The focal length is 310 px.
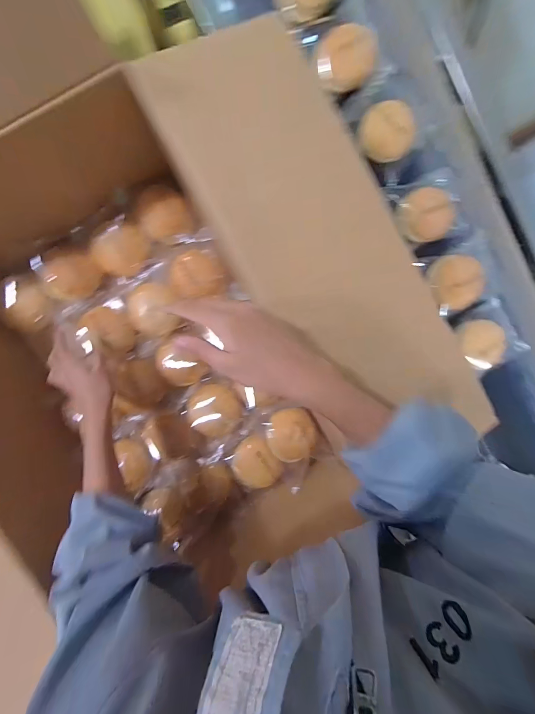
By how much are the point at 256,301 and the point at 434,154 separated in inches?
20.29

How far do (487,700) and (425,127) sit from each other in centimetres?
76.4

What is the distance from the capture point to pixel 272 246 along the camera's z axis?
0.379 meters

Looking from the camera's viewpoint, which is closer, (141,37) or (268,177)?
(268,177)

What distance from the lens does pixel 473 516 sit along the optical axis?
26.0 centimetres

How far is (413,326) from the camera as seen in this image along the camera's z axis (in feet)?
1.254

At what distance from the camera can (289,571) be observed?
0.777 feet

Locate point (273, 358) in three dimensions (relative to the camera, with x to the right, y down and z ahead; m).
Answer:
(0.005, 0.001, 0.269)

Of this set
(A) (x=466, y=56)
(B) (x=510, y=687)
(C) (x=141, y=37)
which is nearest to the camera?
(B) (x=510, y=687)

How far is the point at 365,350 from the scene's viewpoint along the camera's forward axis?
0.380 metres

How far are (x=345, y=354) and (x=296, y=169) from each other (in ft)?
0.717

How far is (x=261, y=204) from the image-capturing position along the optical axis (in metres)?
0.363

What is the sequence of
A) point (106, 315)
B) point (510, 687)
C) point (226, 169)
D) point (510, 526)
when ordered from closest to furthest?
1. point (510, 687)
2. point (510, 526)
3. point (226, 169)
4. point (106, 315)

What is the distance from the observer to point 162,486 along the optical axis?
0.600m

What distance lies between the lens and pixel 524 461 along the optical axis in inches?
25.21

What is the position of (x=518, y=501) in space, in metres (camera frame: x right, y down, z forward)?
(0.208, 0.119, 0.260)

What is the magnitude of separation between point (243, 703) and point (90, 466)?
0.385 metres

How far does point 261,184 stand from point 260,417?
39.1 centimetres

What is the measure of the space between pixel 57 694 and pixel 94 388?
304 mm

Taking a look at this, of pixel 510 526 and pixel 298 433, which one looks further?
pixel 298 433

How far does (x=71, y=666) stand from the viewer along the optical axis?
10.59 inches

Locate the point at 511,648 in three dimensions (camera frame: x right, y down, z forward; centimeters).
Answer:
(13.4, 16.0, 17.3)

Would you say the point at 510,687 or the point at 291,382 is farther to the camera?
the point at 291,382
